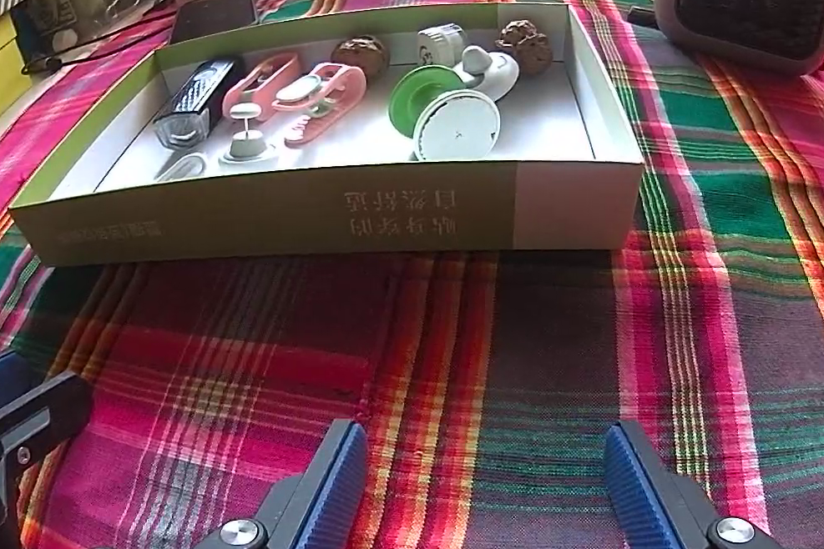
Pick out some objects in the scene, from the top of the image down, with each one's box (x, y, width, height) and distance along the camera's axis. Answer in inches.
white suction hook: [454, 45, 66, 56]; 7.9 in
pink plastic clip: [223, 53, 78, 66]; 8.4 in
pink plastic clip: [272, 63, 95, 85]; 8.0 in
green round lid: [388, 65, 75, 73]; 7.3 in
white suction hook: [228, 102, 38, 59]; 7.4 in

